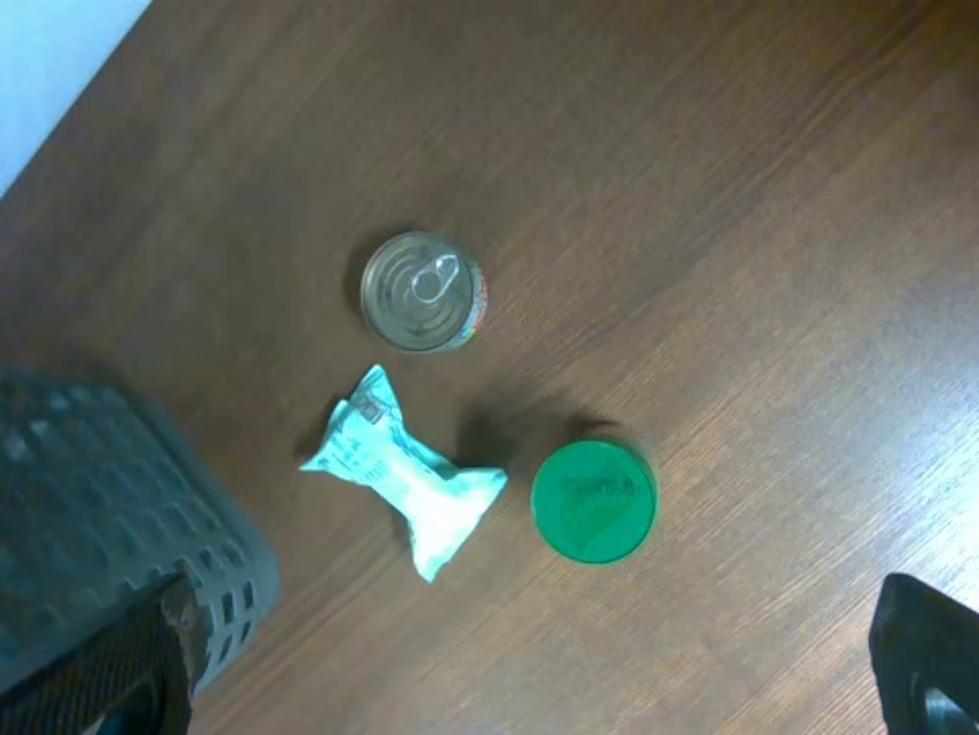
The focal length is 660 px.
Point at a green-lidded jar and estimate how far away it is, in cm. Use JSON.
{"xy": [594, 482], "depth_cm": 34.6}
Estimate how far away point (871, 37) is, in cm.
39.3
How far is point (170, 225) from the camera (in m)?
0.486
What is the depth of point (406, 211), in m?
0.451
